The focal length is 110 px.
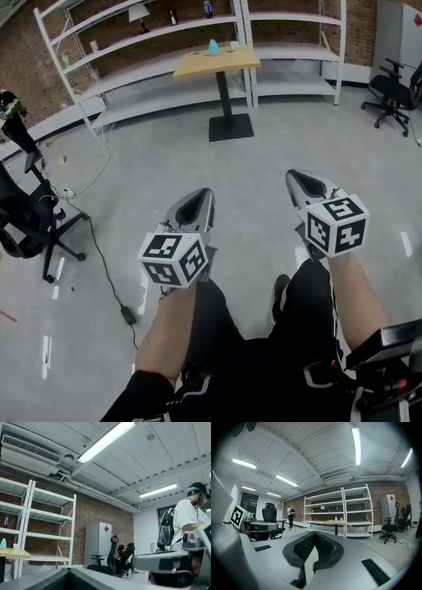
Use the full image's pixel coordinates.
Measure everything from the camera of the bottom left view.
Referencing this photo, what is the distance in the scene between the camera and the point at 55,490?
9.605 feet

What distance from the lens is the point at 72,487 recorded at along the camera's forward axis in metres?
3.091

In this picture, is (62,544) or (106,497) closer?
(62,544)

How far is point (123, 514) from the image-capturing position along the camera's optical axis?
5287 mm

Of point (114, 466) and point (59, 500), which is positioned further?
point (114, 466)

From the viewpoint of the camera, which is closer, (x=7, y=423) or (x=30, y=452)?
(x=7, y=423)

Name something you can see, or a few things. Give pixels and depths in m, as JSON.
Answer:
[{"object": "table", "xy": [2, 553], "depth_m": 0.768}]

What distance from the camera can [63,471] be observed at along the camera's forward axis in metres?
2.713

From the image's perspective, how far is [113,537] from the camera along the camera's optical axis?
2.447 metres

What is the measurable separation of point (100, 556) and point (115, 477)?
7.589ft

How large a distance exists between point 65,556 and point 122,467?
2.797 meters

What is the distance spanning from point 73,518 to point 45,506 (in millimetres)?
871

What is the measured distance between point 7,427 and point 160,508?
19.775 feet

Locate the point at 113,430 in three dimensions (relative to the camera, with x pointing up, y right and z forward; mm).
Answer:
(1149, 181, 1653)

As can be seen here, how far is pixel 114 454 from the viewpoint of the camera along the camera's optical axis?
2.662 m

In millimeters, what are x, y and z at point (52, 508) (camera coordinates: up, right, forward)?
(-50, -1316, 2694)

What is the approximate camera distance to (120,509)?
17.000ft

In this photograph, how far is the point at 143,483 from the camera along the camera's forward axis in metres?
3.748
